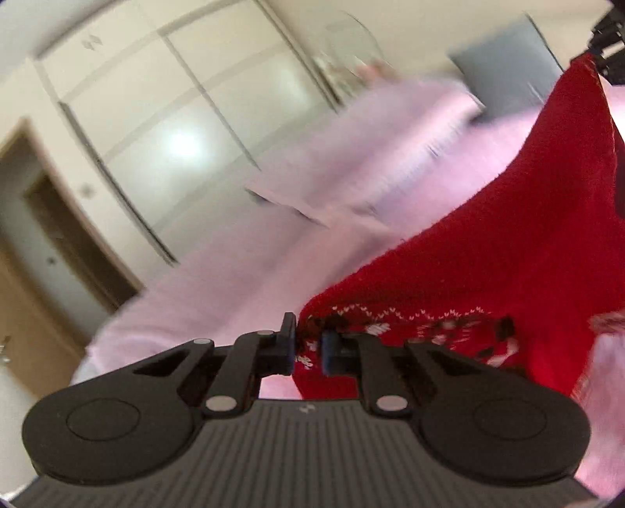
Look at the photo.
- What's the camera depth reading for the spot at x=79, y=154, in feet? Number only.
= 4.3
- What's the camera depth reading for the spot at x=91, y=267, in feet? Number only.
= 6.6
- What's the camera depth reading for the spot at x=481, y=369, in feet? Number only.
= 0.2
